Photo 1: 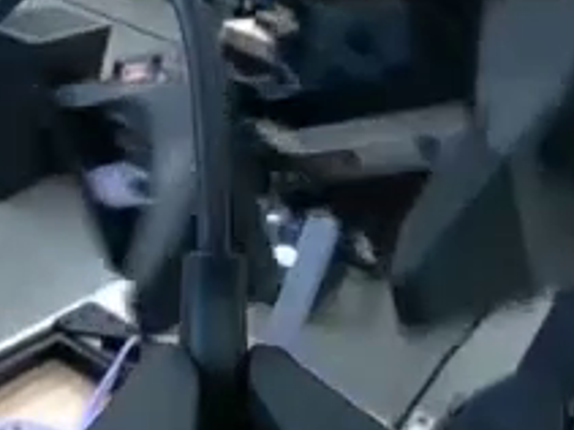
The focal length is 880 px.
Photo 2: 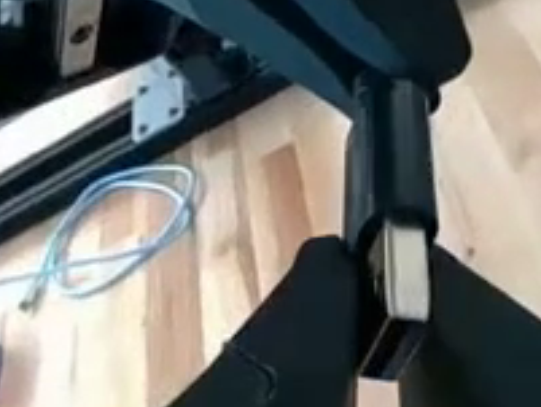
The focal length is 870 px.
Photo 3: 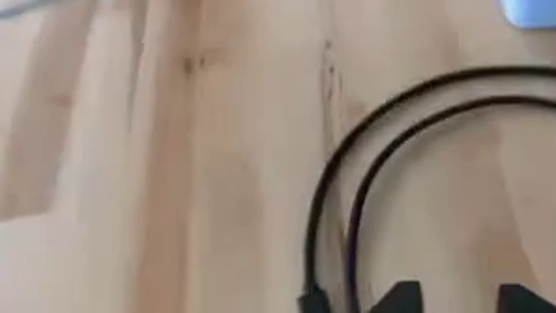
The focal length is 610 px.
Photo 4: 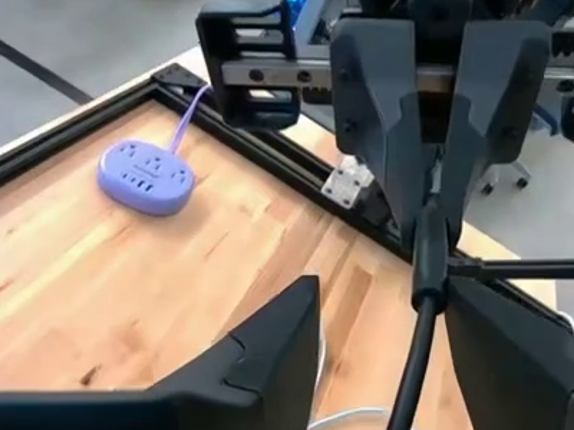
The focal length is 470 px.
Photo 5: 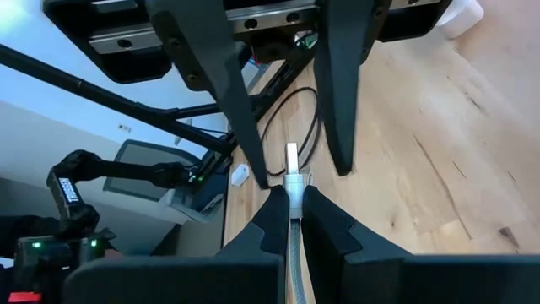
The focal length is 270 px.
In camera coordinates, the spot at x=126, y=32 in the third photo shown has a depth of 490 millimetres.
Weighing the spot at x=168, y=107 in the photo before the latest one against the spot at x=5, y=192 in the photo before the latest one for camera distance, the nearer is the spot at x=5, y=192 in the photo before the latest one.
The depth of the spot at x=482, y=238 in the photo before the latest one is 754 millimetres.
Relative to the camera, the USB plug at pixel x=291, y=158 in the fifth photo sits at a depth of 112 millimetres.
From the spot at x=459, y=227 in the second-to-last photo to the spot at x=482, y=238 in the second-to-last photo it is 689 millimetres.
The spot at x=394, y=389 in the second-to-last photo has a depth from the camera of 528 millimetres.
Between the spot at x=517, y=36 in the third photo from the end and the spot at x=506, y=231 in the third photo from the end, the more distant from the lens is the spot at x=517, y=36 in the third photo from the end.
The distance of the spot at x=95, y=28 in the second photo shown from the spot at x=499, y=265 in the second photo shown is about 332 millimetres.
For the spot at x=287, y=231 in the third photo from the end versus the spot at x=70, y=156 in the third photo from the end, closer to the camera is the spot at x=287, y=231 in the third photo from the end.
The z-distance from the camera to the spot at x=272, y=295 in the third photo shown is 312 millimetres.
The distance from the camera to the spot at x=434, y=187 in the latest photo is 283 millimetres.
